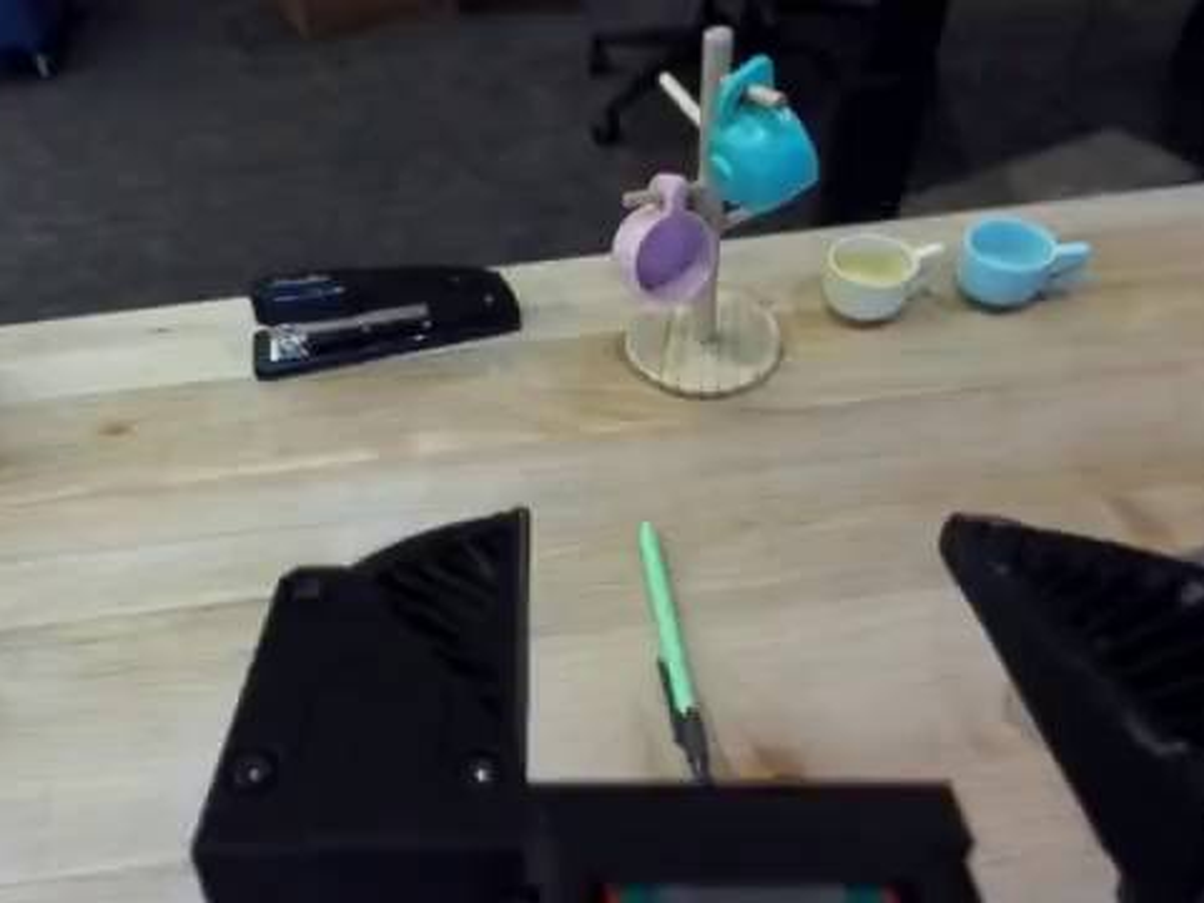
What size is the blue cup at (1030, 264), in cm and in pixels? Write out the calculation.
Real size: about 7.9 cm
Edges: (959, 264), (1087, 264)
Size in pixels = 1087 - 959 = 128 px
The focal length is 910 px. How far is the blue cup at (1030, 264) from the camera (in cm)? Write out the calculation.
Depth = focal length * real size / size in pixels = 910 * 7.9 / 128 = 56.2 cm
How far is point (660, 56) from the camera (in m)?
2.708
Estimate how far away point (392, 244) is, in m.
2.221
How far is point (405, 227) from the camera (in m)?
2.264
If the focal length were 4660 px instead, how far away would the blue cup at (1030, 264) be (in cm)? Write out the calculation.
Depth = focal length * real size / size in pixels = 4660 * 7.9 / 128 = 287.6 cm
